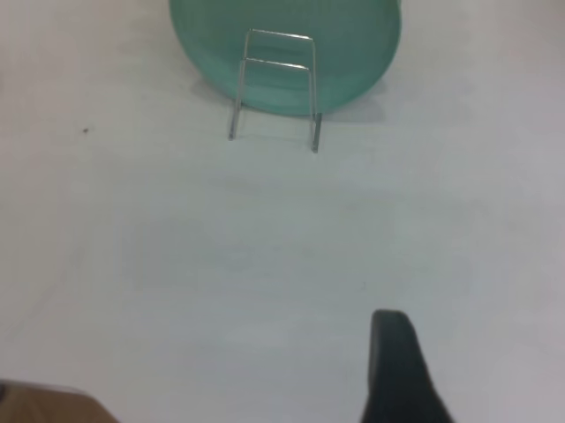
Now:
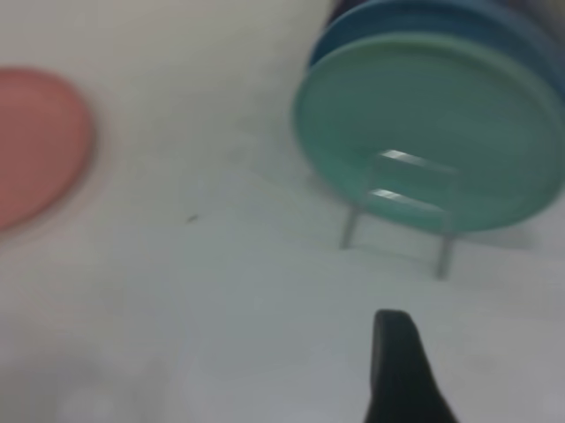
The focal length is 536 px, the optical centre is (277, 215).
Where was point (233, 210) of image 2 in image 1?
[125, 117]
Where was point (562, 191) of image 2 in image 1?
[396, 49]
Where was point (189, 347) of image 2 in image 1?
[97, 232]
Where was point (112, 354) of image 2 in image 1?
[21, 248]
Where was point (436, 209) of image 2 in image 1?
[305, 93]
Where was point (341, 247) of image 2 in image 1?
[228, 138]
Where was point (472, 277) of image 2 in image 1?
[341, 148]
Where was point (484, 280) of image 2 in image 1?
[350, 150]
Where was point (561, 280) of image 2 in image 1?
[410, 143]
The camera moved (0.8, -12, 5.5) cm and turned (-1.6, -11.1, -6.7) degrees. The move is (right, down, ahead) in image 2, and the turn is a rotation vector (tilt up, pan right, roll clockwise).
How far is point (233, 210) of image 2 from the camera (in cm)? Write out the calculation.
In image 1: (125, 117)
Lens distortion: small
Corrected for the turn = (125, 117) rotated by (1.6, 11.1, 6.7) degrees = (245, 94)
Parallax in y = 94 − 210 = -116 px
Pixels from centre = 94 − 215 = -121 px
Depth = (focal length × move down − pixels from centre × move ahead) ÷ parallax = (536 × (-12) − (-121) × 5.5) ÷ (-116) = (-6432 − (-665.5)) ÷ (-116) = -5766.5 ÷ (-116) = 49.7 cm
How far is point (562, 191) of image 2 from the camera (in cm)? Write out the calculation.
In image 1: (396, 49)
Lens distortion: small
Corrected for the turn = (396, 49) rotated by (1.6, 11.1, 6.7) degrees = (534, 43)
Parallax in y = 43 − 191 = -148 px
Pixels from centre = 43 − 215 = -172 px
Depth = (focal length × move down − pixels from centre × move ahead) ÷ parallax = (536 × (-12) − (-172) × 5.5) ÷ (-148) = (-6432 − (-946)) ÷ (-148) = -5486 ÷ (-148) = 37.1 cm
